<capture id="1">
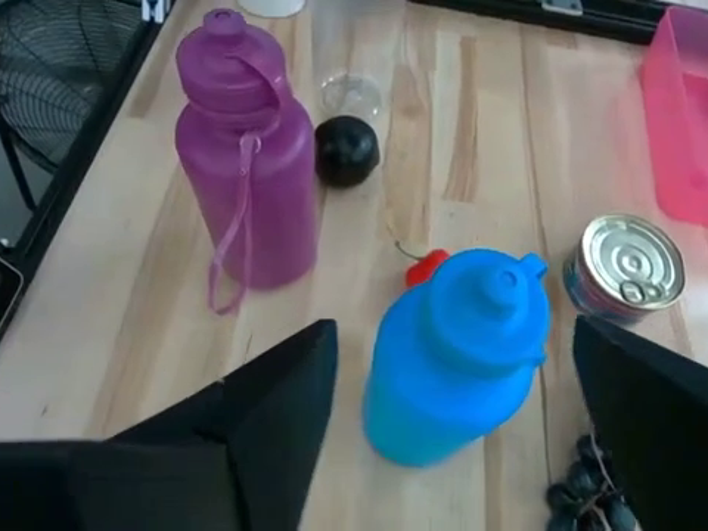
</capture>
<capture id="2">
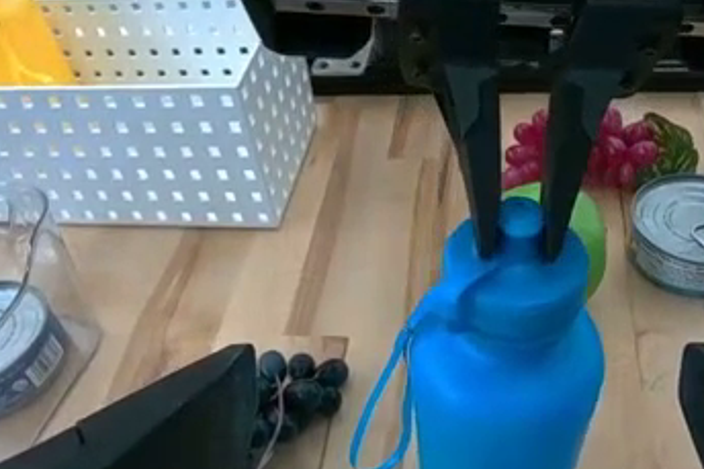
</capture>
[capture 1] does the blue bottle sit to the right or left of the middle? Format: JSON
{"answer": "right"}
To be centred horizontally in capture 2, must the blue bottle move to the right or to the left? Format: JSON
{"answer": "left"}
